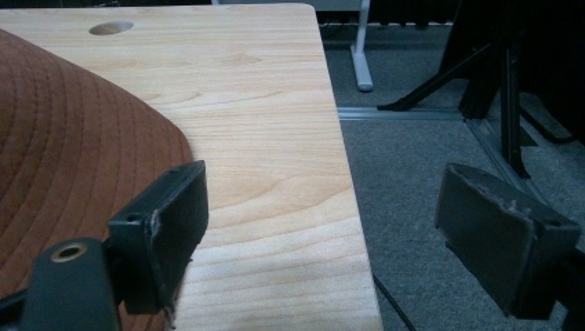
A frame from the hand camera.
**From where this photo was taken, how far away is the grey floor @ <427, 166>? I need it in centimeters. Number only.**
105.2

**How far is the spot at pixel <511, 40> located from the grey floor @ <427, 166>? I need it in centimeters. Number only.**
50.2

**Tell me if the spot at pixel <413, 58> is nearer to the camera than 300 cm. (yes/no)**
Yes.

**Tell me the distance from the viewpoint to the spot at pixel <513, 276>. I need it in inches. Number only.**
2.6

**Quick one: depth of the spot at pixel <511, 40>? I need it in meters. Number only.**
1.003

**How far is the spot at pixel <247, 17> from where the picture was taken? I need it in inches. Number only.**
15.1

